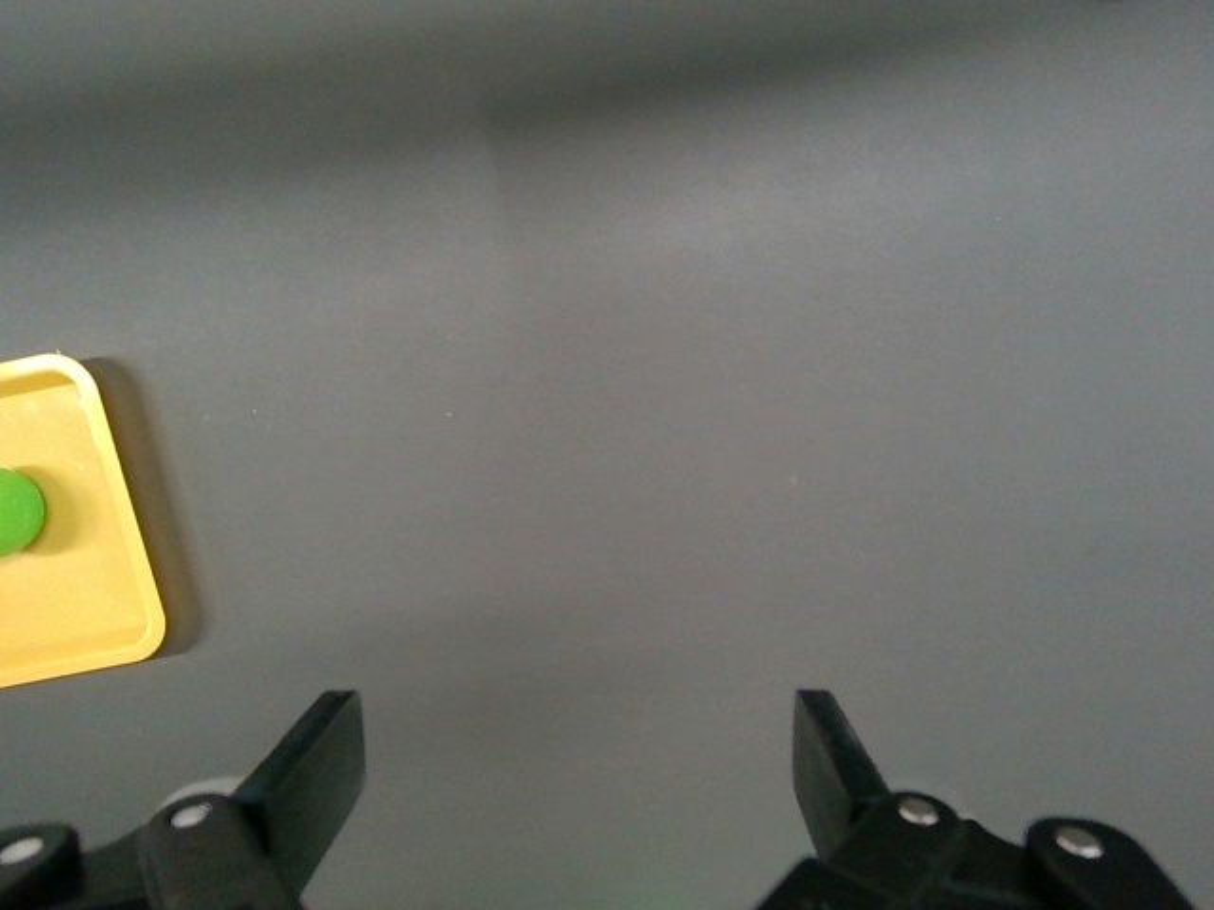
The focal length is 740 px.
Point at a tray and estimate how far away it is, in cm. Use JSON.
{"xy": [76, 569], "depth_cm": 64.1}
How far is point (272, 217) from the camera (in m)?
0.594
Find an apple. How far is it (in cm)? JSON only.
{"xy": [16, 512], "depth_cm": 59.1}
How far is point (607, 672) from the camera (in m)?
0.637
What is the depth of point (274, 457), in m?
0.620
